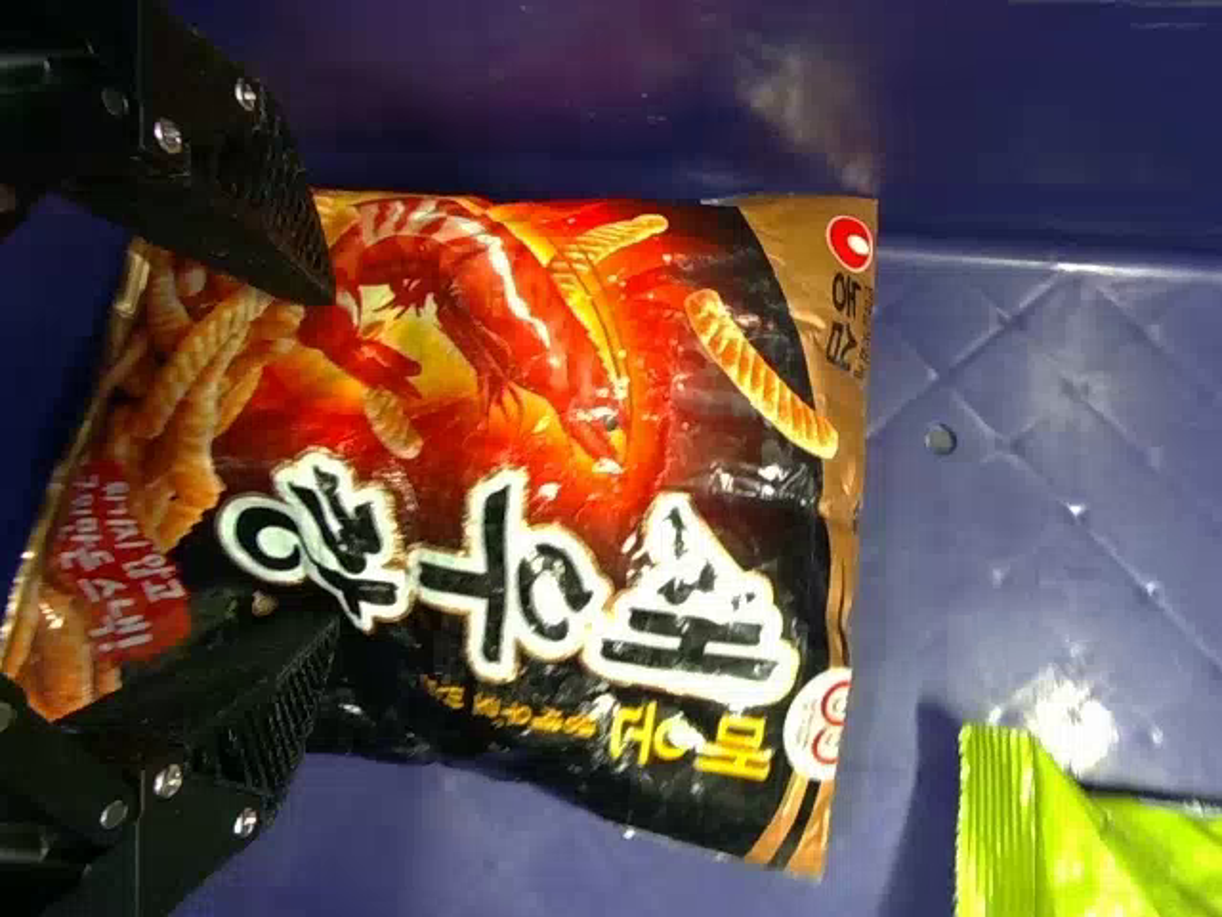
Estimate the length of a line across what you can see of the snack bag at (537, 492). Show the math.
True span ~ 19.6 cm
Opposite edges: (85, 424), (855, 540)
Span in pixels = sqrt((855 - 85)**2 + (540 - 424)**2) = 779 px
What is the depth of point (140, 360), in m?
0.19
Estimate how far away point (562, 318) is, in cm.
17.2
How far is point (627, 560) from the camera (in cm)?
16.5
